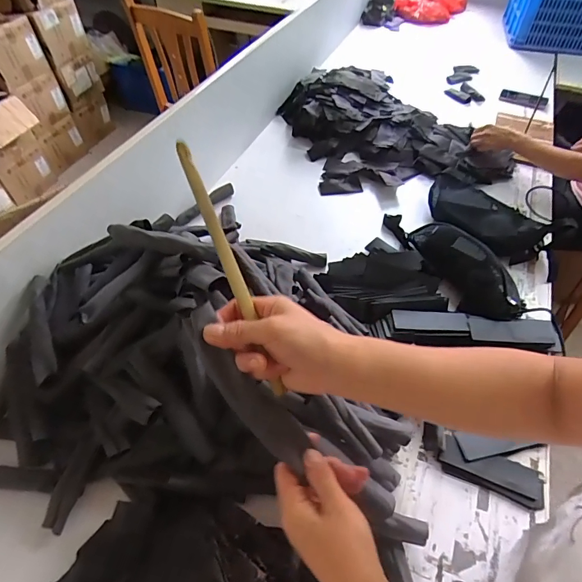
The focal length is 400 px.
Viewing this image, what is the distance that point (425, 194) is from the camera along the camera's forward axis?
1.066 m

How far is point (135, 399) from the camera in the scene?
575mm

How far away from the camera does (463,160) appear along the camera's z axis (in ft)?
3.724

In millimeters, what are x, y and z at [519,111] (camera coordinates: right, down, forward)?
(807, -631, 1373)

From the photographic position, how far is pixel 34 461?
2.158 feet

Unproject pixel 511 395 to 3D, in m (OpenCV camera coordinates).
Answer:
(0.204, 0.096, 0.366)

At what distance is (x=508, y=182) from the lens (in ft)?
3.700

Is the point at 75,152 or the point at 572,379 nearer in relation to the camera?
the point at 572,379

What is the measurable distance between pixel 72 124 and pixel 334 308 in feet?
7.681

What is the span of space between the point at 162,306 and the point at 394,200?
2.369ft

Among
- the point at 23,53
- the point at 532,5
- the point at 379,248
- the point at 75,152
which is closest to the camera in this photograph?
the point at 379,248

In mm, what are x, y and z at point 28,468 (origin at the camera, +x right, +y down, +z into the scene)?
(-407, 276, 647)

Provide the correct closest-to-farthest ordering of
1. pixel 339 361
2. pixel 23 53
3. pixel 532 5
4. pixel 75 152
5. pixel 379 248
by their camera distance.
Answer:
pixel 339 361 < pixel 379 248 < pixel 532 5 < pixel 23 53 < pixel 75 152

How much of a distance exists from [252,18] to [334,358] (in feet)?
7.770

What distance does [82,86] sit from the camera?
2339 millimetres

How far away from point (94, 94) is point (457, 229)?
2.440 meters

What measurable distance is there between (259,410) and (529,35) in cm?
205.0

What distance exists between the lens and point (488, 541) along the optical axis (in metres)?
0.583

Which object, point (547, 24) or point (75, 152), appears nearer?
point (547, 24)

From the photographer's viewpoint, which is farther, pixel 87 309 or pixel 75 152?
pixel 75 152

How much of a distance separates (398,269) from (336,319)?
0.596 ft

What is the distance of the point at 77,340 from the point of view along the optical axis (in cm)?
63.3

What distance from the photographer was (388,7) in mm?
1934
